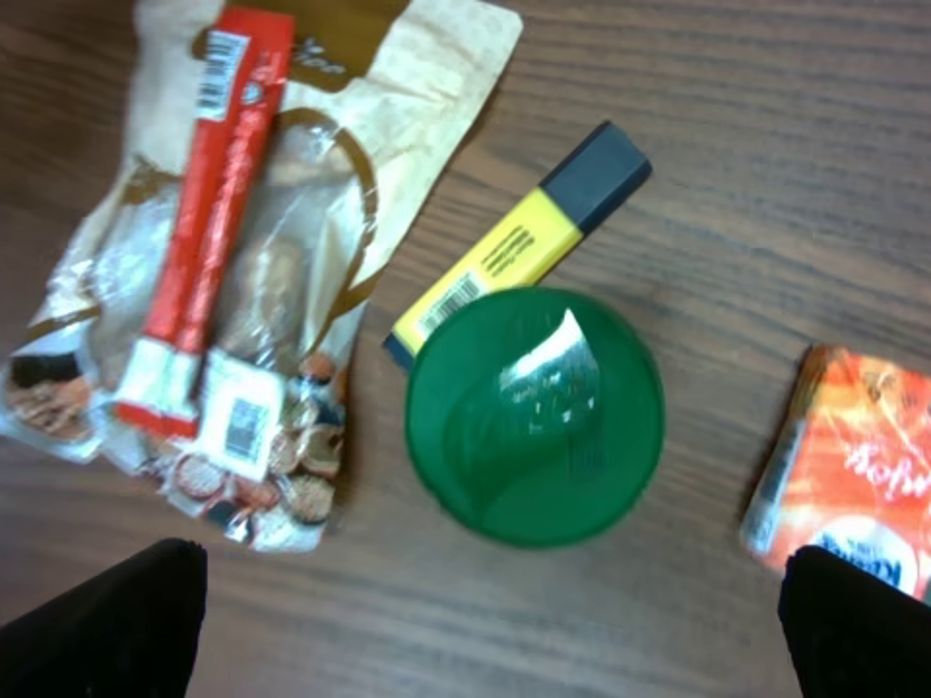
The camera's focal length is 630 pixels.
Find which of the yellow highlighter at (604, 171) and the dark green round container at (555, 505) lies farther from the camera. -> yellow highlighter
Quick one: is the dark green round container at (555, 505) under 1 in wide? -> No
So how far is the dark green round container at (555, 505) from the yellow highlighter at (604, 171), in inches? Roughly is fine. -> 5
